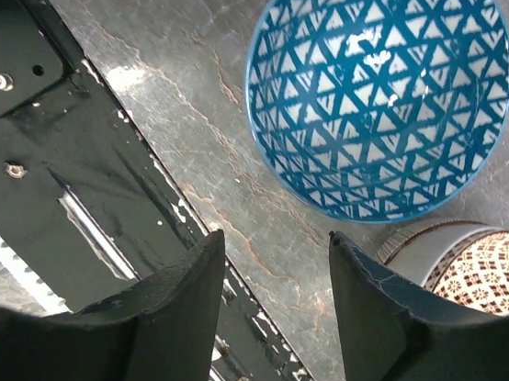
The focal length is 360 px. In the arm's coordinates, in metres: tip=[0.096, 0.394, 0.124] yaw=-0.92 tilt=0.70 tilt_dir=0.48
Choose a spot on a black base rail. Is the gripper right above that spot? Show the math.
Black base rail: at (42, 165)
Spot straight below the gripper: (255, 195)
Gap right in the image ≈ -0.137 m
Gap up in the image ≈ 0.024 m
Image right, in the arm's axes = (cos(yaw), sin(yaw)) = (cos(-0.92), sin(-0.92)) = (0.606, -0.796)
Image up, in the arm's axes = (-sin(yaw), cos(yaw)) = (0.796, 0.606)
Move = gap right × image right + gap up × image up = -0.137 × (0.606, -0.796) + 0.024 × (0.796, 0.606) = (-0.064, 0.124) m
New position = tip + move = (0.096, 0.394) + (-0.064, 0.124) = (0.032, 0.518) m
Length of the move = √((-0.064)² + 0.124²) = 0.140 m
Lined up (within 0.02 m)? 0.140 ≥ 0.02, so no
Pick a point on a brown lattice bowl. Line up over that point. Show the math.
Brown lattice bowl: at (483, 262)
Spot straight below the gripper: (255, 195)
Gap right in the image ≈ 0.149 m
Gap up in the image ≈ -0.040 m
Image right, in the arm's axes = (cos(yaw), sin(yaw)) = (cos(-0.92), sin(-0.92)) = (0.606, -0.796)
Image up, in the arm's axes = (-sin(yaw), cos(yaw)) = (0.796, 0.606)
Move = gap right × image right + gap up × image up = 0.149 × (0.606, -0.796) + (-0.040) × (0.796, 0.606) = (0.058, -0.143) m
New position = tip + move = (0.096, 0.394) + (0.058, -0.143) = (0.154, 0.251) m
Length of the move = √(0.058² + (-0.143)²) = 0.154 m
Lined up to begin with (within 0.02 m)? 0.154 ≥ 0.02, so no
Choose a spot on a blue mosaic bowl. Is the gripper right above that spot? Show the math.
Blue mosaic bowl: at (378, 92)
Spot straight below the gripper: (255, 195)
Gap right in the image ≈ 0.063 m
Gap up in the image ≈ 0.066 m
Image right, in the arm's axes = (cos(yaw), sin(yaw)) = (cos(-0.92), sin(-0.92)) = (0.606, -0.796)
Image up, in the arm's axes = (-sin(yaw), cos(yaw)) = (0.796, 0.606)
Move = gap right × image right + gap up × image up = 0.063 × (0.606, -0.796) + 0.066 × (0.796, 0.606) = (0.091, -0.010) m
New position = tip + move = (0.096, 0.394) + (0.091, -0.010) = (0.187, 0.384) m
Length of the move = √(0.091² + (-0.010)²) = 0.092 m
Lined up (within 0.02 m)? 0.092 ≥ 0.02, so no
